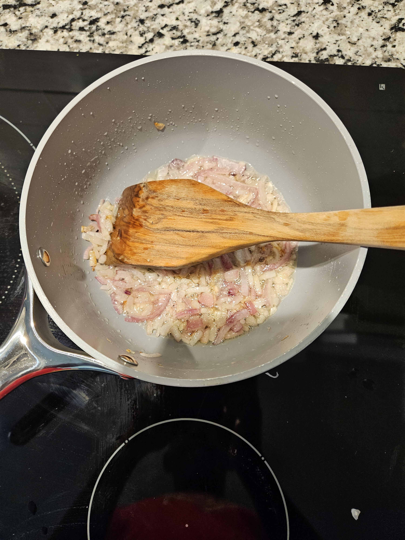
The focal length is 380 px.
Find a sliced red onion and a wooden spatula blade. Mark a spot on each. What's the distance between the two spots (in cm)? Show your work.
Sliced red onion: pixel (155, 312), depth: about 32.4 cm
Wooden spatula blade: pixel (177, 224), depth: about 28.8 cm
Offset across the image: about 7.4 cm
Depth offset = 32.4 - 28.8 = 3.6 cm
Distance = sqrt(offset across the image^2 + depth offset^2) = sqrt(7.4^2 + 3.6^2) = 8.2 cm
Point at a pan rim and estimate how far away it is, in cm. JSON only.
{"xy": [232, 376], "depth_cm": 23.8}
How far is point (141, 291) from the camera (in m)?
0.332
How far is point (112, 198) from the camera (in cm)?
34.8
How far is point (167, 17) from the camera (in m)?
0.335
